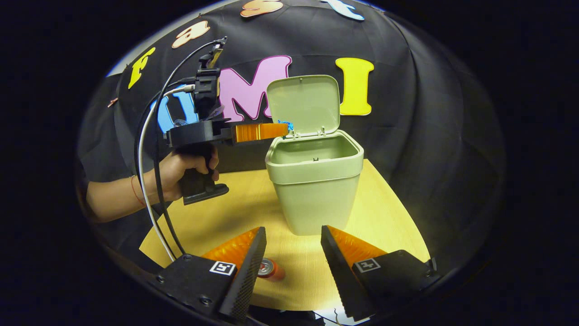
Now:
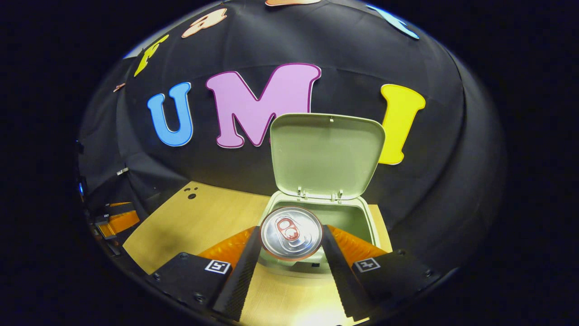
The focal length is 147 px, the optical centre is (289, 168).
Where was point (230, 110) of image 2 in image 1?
[229, 96]
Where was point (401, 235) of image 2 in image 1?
[401, 182]
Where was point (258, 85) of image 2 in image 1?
[248, 75]
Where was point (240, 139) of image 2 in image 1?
[240, 116]
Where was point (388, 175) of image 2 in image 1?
[365, 127]
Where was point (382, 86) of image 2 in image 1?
[336, 60]
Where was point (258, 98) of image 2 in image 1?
[250, 83]
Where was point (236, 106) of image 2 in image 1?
[234, 92]
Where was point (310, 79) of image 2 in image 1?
[285, 64]
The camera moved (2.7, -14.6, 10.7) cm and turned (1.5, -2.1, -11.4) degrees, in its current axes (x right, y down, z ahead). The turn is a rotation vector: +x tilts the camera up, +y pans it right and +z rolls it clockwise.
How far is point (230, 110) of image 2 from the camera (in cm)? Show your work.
Match in image 1: (229, 96)
Lens distortion: too large to triangulate
Depth ≈ 38.3 cm
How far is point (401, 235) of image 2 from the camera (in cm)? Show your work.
Match in image 1: (401, 182)
Lens distortion: too large to triangulate
Depth ≈ 48.0 cm
